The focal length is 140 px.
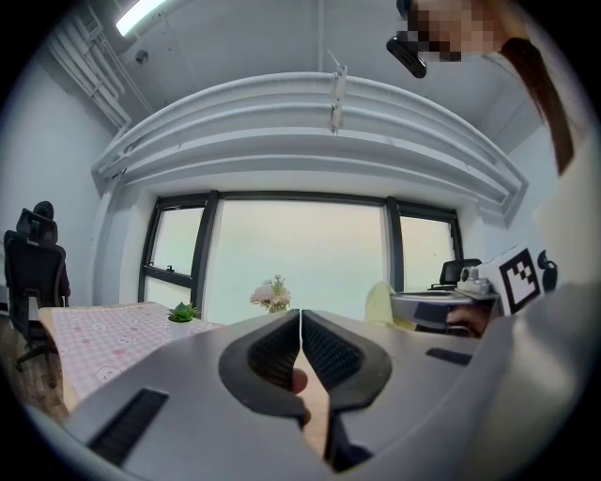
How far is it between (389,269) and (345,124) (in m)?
1.149

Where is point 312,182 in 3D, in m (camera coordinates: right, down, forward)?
(0.098, -0.468, 1.099)

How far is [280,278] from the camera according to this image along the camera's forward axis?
576mm

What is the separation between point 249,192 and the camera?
4.166 feet

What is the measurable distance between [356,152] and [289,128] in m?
0.543

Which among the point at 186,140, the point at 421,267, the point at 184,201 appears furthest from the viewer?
the point at 184,201

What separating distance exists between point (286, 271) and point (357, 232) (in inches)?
27.28

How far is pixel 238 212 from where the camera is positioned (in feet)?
4.227

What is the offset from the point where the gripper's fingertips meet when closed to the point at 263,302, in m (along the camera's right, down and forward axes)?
(-0.149, 0.185, 0.401)

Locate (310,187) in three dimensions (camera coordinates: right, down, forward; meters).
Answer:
(0.087, -0.452, 1.164)

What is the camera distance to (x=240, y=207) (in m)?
1.300

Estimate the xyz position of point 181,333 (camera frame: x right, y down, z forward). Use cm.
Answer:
(-48.0, 38.1, 41.1)

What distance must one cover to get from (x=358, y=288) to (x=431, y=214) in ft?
3.476

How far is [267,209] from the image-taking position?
128.2 centimetres

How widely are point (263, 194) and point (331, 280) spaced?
967 millimetres

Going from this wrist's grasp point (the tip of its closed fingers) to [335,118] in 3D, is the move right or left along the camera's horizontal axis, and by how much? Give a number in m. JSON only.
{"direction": "right", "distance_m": 0.211}

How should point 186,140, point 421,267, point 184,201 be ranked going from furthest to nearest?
1. point 184,201
2. point 421,267
3. point 186,140

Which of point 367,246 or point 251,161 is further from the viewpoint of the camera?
point 367,246

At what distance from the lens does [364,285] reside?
1090mm

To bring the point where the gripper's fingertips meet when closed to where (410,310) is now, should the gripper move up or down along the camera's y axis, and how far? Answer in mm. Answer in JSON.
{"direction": "down", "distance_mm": 26}

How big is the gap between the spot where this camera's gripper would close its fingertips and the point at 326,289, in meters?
1.064

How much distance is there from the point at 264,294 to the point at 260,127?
101.2 cm

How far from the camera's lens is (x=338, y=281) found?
1106 mm

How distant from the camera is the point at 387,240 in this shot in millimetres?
1142

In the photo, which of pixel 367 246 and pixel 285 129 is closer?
pixel 285 129

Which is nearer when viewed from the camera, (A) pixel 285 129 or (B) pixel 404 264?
(A) pixel 285 129

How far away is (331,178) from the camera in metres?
1.022
